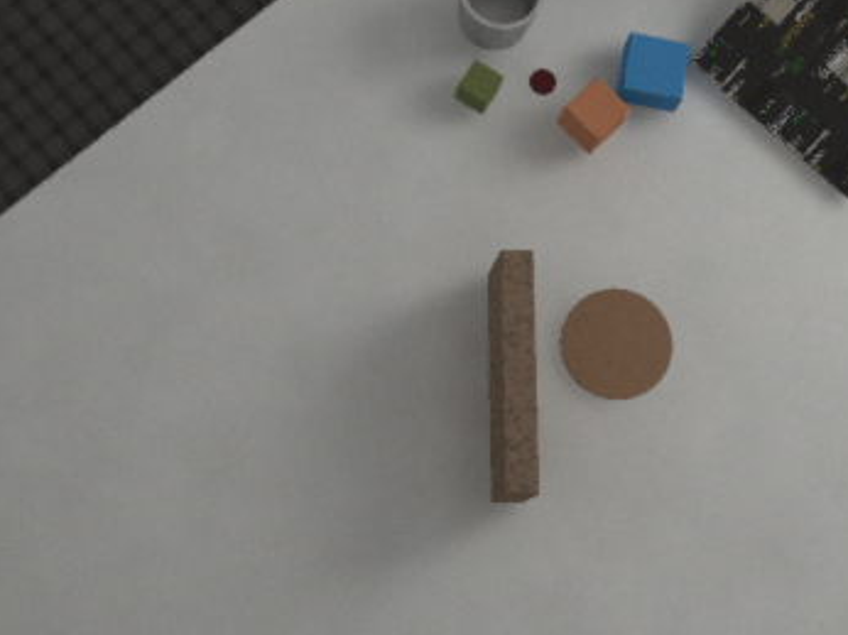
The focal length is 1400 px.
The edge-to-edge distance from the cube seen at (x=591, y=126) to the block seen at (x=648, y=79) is 1.1cm.
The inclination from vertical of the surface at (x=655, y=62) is 90°.
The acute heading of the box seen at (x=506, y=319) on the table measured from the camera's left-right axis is 90°.
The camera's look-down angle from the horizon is 77°.
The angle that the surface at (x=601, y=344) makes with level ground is 0°.
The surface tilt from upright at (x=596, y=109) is 90°.
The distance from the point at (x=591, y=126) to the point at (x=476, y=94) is 9.6cm.
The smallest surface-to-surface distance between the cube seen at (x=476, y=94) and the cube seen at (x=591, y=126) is 5.5cm.
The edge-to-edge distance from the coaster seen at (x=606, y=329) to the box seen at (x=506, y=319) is 3.3cm.
